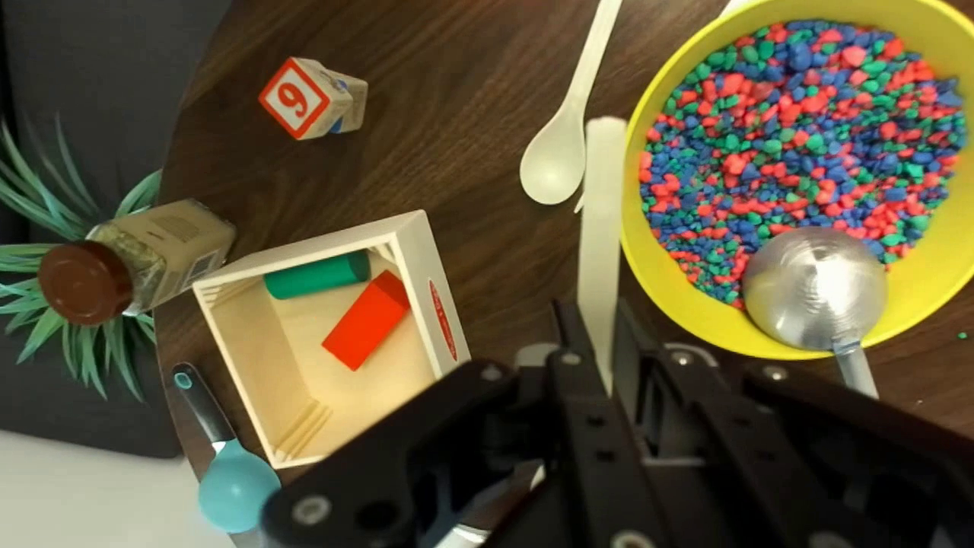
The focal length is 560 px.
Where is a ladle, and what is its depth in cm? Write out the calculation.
Pixel: (814, 289)
Endpoints: (800, 348), (865, 246)
Apparent size = √((865 - 800)² + (348 - 246)²) = 121 px
Actual size ≈ 5.9 cm
Distance from the camera = focal length × actual size / apparent size = 560 × 5.9 / 121 = 27.3 cm
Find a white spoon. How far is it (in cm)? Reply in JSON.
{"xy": [601, 229], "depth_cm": 16.1}
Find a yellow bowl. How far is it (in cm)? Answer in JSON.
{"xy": [704, 312], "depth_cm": 30.0}
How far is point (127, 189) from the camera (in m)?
1.06
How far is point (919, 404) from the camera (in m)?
0.35
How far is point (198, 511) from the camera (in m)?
1.01
